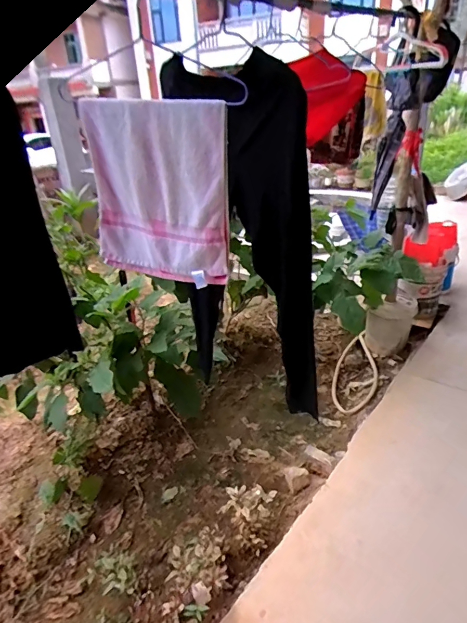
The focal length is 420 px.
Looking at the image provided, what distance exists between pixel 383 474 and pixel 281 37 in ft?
4.945

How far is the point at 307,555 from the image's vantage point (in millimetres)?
1348

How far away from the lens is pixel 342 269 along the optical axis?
2191mm

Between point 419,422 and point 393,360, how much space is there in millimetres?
749

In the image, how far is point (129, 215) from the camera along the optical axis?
913 millimetres

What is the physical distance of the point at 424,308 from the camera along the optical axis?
8.736 feet

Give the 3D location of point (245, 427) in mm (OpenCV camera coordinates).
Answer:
(61, 584, 2089)

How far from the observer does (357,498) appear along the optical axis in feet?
4.935

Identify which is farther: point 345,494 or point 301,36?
point 345,494

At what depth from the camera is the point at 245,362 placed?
2.563 metres

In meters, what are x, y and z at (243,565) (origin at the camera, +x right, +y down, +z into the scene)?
(0.034, 0.886, 1.454)

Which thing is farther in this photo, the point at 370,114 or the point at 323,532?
the point at 370,114

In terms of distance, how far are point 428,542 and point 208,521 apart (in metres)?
0.813

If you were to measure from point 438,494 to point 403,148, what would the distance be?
1603 millimetres

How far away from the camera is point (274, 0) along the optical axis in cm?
104.7

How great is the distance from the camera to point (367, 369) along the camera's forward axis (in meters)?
2.420

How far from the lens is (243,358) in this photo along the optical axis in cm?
257.3

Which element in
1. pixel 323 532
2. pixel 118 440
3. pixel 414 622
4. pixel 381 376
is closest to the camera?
pixel 414 622

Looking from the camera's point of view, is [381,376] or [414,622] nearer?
[414,622]

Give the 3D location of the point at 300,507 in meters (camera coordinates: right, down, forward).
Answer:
(0.267, 0.775, 1.648)

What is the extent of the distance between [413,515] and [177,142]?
1.402 metres

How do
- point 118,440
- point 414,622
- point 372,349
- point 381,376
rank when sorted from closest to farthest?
point 414,622 < point 118,440 < point 381,376 < point 372,349

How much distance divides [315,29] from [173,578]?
68.62 inches
